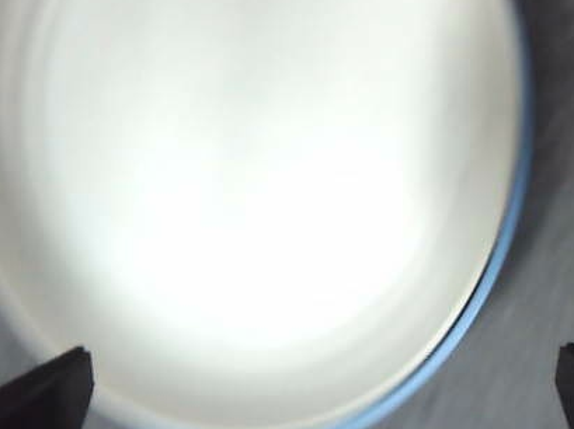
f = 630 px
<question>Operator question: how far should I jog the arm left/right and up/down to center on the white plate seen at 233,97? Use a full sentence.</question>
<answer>To face the white plate seen at 233,97 head-on, the hand should translate 3.4 cm left and 2.8 cm up.</answer>
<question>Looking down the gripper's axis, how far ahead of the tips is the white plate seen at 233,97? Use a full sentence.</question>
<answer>Ignoring sideways offset, the white plate seen at 233,97 is ahead of the fingertips along the tool axis by 13.0 cm.</answer>
